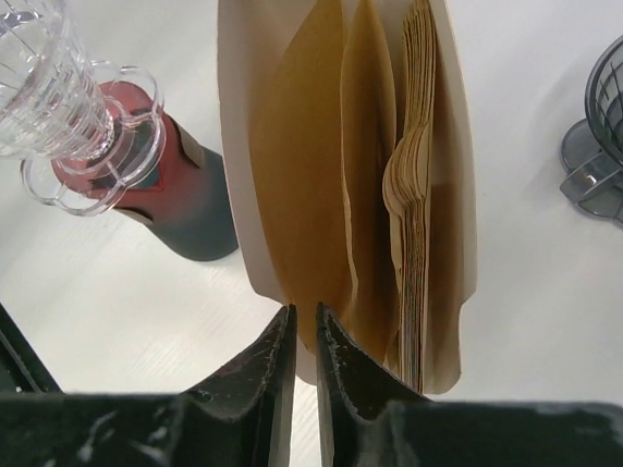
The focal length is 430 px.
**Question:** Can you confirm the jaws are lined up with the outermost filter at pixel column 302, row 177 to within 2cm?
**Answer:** no

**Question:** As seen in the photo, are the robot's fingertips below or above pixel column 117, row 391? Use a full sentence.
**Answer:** In the photo, the robot's fingertips are above pixel column 117, row 391.

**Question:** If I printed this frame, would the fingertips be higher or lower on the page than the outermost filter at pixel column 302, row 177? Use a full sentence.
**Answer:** The fingertips are lower in the frame.

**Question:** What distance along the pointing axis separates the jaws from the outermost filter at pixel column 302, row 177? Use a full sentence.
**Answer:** The gripper's remaining advance to be level with the outermost filter at pixel column 302, row 177 is 0.029m.

